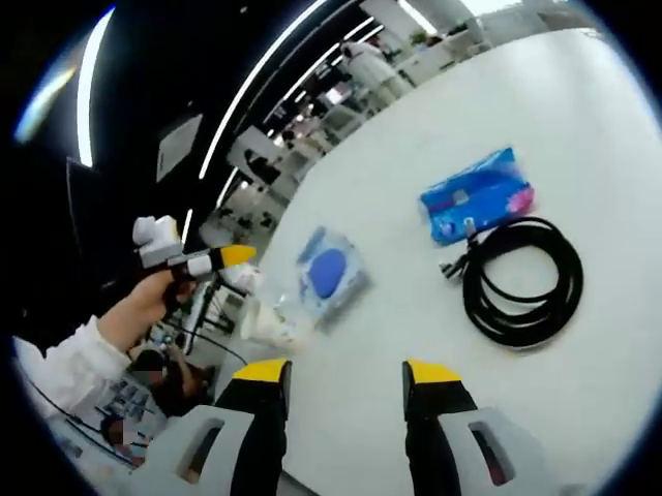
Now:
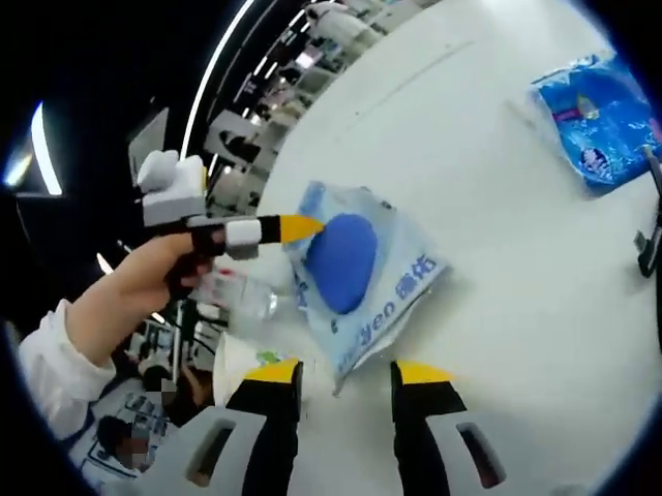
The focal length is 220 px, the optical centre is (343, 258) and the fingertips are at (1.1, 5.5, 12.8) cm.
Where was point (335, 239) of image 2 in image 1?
[325, 262]
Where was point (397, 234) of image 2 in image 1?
[352, 261]
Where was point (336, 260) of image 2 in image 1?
[323, 273]
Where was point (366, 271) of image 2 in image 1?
[336, 279]
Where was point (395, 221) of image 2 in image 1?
[353, 255]
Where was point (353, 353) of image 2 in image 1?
[323, 313]
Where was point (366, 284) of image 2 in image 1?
[336, 285]
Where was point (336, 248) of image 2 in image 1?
[324, 267]
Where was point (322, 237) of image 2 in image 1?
[318, 260]
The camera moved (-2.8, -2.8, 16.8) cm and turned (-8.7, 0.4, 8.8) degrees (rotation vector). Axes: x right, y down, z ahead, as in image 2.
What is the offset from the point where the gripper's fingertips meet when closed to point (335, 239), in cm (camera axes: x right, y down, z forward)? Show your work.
Same point in image 1: (325, 262)
Lens distortion: too large to triangulate
Estimated depth ≈ 20.1 cm
Right of the camera = (x − centre x) × depth / focal length = (335 − 343) × 20.1 / 220 = -0.7 cm
Down from the camera = (y − centre y) × depth / focal length = (239 − 258) × 20.1 / 220 = -1.7 cm
Offset = (right, down, depth) − fingertips = (-0.7, -1.7, 20.1) − (1.1, 5.5, 12.8) = (-1.8, -7.2, 7.3) cm
Between the fingers? no
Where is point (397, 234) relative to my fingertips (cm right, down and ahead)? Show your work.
Same point in image 1: (352, 261)
Lens distortion: small
With the camera's turn undone = (352, 261) rotated by (8.7, -0.4, -8.8) degrees = (348, 226)
Shift in x = 348 − 397 = -49 px
Pixels from centre = 348 − 343 = 5 px
Depth = (focal length × move right − pixels from centre × move ahead) / shift = (220 × (-2.8) − 5 × 16.8) / (-49) = (-616 − 84) / (-49) = -700 / (-49) = 14.3 cm
Right of the camera ≈ 3.7 cm
Down from the camera ≈ -1.7 cm
Offset = (right, down, depth) − fingertips = (3.7, -1.7, 14.3) − (1.1, 5.5, 12.8) = (2.6, -7.2, 1.5) cm
Between the fingers? no
